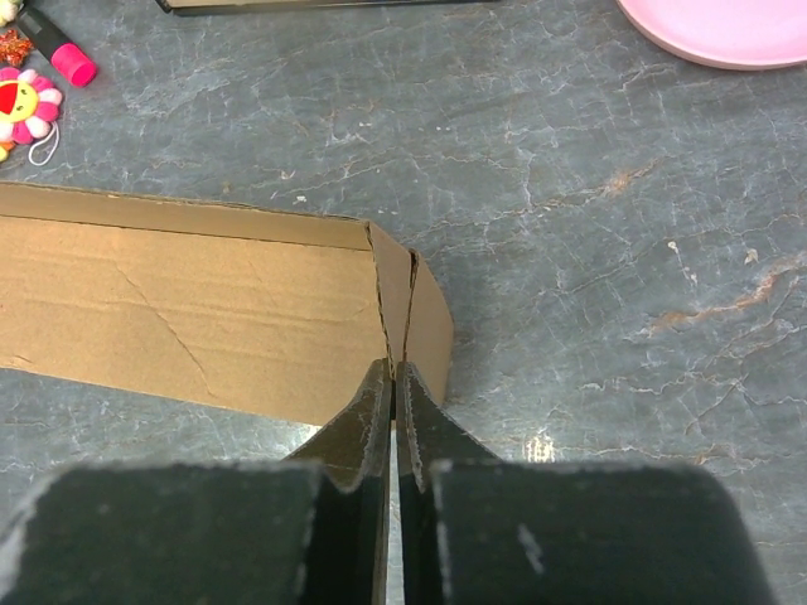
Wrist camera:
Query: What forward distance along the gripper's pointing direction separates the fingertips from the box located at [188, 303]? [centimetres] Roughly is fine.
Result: 3 centimetres
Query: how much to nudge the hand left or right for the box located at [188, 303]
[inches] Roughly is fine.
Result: Left 3 inches
